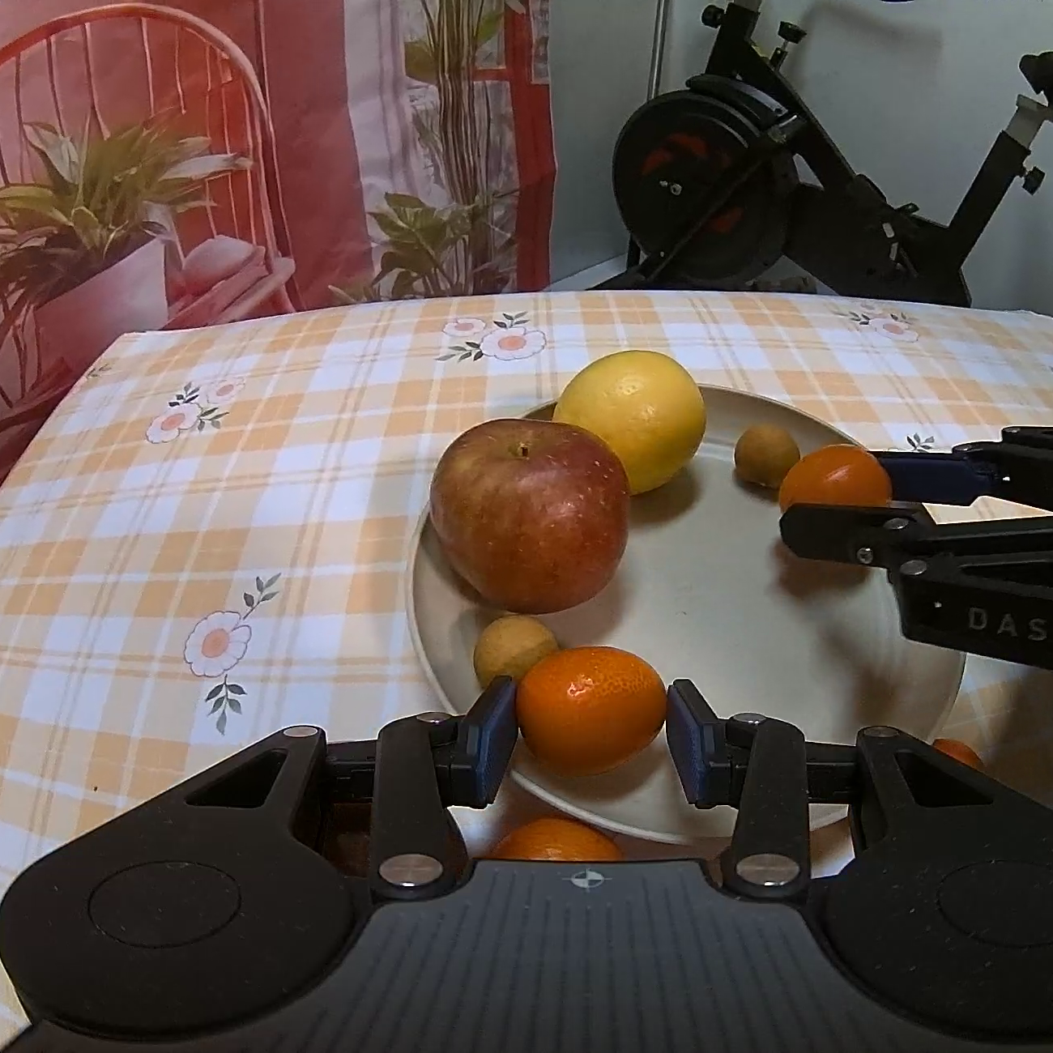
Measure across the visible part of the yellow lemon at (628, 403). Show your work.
True size ≈ 5.3 cm
Edge pixels: (588, 365), (689, 462)
Size in the image = √((689 - 588)² + (462 - 365)²) = 140 px
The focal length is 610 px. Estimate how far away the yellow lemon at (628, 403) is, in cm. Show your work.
Depth = focal length × true size / size in the image = 610 × 5.3 / 140 = 23.1 cm
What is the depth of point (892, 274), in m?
0.969
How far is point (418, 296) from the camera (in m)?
0.753
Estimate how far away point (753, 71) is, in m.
0.888
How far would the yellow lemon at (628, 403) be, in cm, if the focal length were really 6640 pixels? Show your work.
Depth = focal length × true size / size in the image = 6640 × 5.3 / 140 = 251.4 cm
